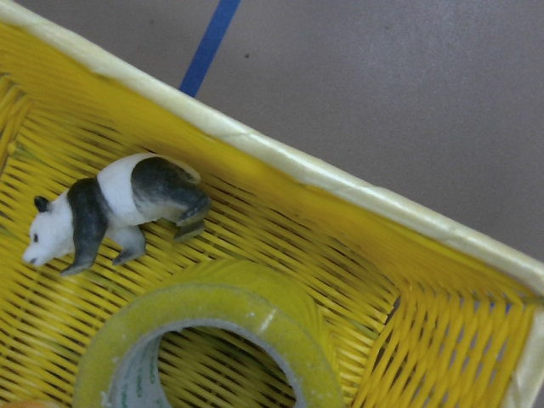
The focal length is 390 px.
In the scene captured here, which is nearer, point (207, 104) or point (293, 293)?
point (293, 293)

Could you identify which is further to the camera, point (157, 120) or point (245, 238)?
point (245, 238)

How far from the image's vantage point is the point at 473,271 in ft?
0.476

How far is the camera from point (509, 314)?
0.490ft

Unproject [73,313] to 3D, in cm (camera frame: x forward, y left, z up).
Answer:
(21.2, 10.8, -6.0)

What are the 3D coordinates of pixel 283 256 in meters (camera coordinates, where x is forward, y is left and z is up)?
(0.204, -0.006, -0.028)

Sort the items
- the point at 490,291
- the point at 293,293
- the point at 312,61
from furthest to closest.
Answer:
the point at 312,61
the point at 293,293
the point at 490,291

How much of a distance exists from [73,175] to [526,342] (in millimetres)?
218

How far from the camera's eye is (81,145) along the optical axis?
0.678ft

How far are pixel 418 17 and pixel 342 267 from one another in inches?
5.39

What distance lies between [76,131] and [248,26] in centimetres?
10.7

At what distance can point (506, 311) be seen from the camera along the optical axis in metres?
0.151

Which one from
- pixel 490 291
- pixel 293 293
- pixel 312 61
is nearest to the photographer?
pixel 490 291

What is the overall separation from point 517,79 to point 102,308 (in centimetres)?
25.1

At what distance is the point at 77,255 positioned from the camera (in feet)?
0.572

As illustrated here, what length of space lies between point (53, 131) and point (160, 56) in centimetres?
6.9

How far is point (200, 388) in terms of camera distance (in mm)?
214

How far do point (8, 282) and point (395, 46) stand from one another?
0.794ft

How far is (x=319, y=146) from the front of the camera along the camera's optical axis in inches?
8.27

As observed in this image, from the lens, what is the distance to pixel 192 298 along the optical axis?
0.157 meters

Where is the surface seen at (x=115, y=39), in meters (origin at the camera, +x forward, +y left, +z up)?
(0.213, 0.085, 0.089)

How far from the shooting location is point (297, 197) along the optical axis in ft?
0.542

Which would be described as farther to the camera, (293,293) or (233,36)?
(233,36)
